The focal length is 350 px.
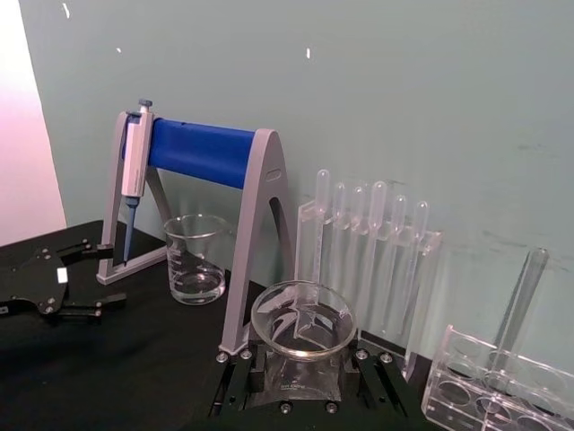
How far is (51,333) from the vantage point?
46.4 centimetres

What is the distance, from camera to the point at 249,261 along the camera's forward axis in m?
0.42

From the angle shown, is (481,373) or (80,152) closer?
(481,373)

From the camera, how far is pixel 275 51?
458 millimetres

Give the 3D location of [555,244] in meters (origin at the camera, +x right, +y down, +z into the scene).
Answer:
(0.259, 0.028, 0.334)

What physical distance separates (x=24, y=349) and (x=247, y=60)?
18.61 inches

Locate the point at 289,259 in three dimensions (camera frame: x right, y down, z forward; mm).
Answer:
(6, 63, 506)

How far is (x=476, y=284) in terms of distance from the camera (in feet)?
1.28

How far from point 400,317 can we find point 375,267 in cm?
7.4

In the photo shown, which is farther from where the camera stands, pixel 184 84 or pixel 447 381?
pixel 184 84

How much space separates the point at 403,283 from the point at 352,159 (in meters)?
0.17

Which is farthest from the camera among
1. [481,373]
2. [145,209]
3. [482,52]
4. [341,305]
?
[145,209]

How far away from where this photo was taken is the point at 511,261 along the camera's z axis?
0.36m

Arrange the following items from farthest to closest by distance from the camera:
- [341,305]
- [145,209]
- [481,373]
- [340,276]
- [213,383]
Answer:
1. [145,209]
2. [340,276]
3. [481,373]
4. [341,305]
5. [213,383]

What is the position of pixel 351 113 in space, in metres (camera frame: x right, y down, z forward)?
(0.079, -0.122, 0.421)

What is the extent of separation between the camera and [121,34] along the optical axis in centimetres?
64.0

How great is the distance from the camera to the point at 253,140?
15.67 inches

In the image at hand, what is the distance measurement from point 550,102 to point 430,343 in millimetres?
297

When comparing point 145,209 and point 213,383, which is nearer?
point 213,383

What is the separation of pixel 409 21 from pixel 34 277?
17.99 inches

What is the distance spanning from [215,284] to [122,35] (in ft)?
1.58

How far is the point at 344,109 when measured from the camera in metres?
0.42

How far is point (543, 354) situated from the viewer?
14.47 inches
